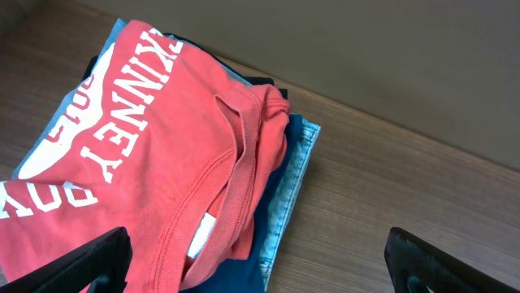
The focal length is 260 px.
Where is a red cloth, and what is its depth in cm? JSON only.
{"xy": [192, 145], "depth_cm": 21.5}
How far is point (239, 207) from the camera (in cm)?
19.8
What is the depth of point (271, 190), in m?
0.263
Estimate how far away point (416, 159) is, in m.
0.403
